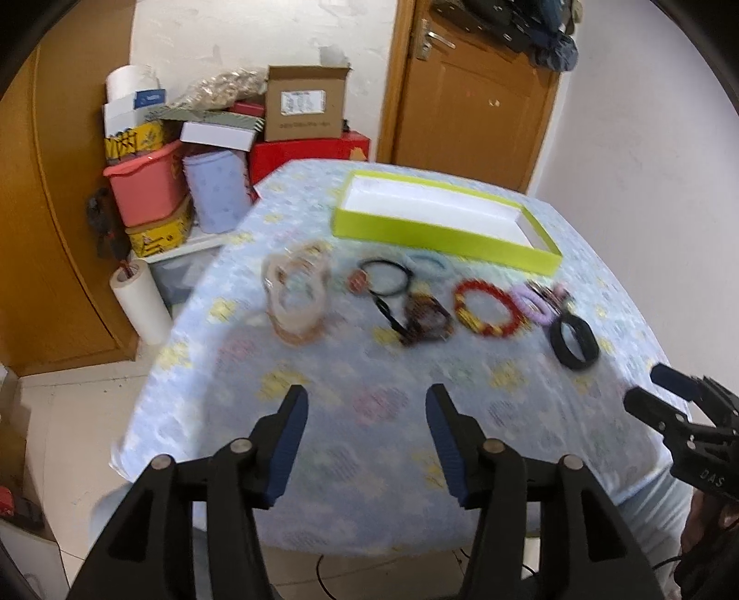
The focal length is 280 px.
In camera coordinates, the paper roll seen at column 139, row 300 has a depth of 621mm.
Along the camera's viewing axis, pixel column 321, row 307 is 184mm out.
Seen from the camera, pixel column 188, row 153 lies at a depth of 616mm.
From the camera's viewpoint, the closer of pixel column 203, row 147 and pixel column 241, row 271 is pixel column 241, row 271.
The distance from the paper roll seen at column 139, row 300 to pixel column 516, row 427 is 886mm.
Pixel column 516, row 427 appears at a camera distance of 165mm.
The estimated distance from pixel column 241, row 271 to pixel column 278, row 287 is 83mm.
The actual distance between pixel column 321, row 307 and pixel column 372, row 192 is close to 281mm.
